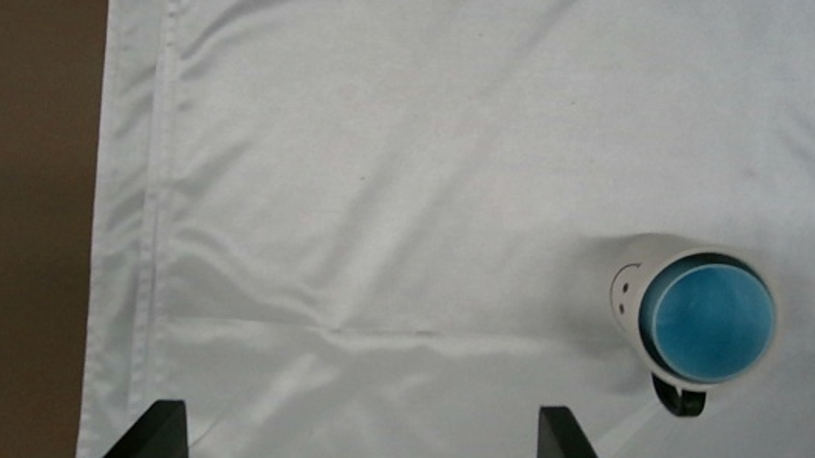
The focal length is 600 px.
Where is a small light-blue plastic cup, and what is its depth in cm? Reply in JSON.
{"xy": [707, 309], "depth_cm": 37.4}
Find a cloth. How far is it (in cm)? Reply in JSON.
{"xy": [408, 80], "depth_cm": 45.8}
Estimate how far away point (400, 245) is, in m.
0.47
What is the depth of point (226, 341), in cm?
48.6
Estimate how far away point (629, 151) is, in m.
0.45
